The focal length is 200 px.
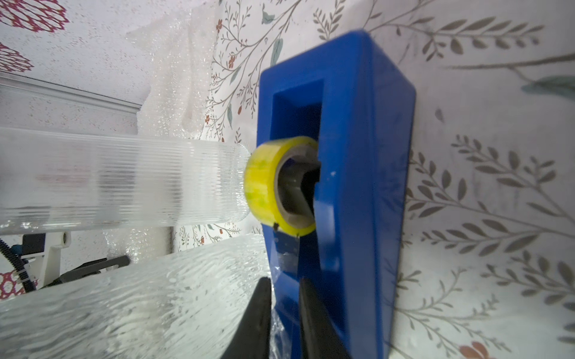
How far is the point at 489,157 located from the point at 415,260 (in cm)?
5.9

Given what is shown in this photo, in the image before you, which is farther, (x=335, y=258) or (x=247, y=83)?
(x=247, y=83)

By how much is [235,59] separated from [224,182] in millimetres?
155

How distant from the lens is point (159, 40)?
1.388ft

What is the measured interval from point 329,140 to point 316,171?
0.014 meters

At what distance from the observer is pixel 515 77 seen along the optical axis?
8.7 centimetres

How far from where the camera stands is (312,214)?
0.087m

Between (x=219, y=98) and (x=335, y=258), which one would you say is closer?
(x=335, y=258)

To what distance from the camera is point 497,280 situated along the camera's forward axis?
89mm

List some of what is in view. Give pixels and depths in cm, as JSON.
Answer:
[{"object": "yellow tape roll", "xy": [273, 180], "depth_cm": 7.9}]

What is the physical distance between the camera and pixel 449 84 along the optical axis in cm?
10.3

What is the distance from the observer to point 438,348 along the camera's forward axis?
4.02 inches

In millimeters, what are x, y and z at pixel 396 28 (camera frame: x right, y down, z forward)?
(68, -83, 122)

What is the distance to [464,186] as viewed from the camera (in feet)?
0.320

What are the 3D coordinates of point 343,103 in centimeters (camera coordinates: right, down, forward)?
(2.1, -2.4, 7.2)

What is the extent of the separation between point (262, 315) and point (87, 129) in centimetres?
92.7

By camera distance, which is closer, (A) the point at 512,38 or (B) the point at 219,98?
(A) the point at 512,38

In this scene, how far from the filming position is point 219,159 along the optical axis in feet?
0.673
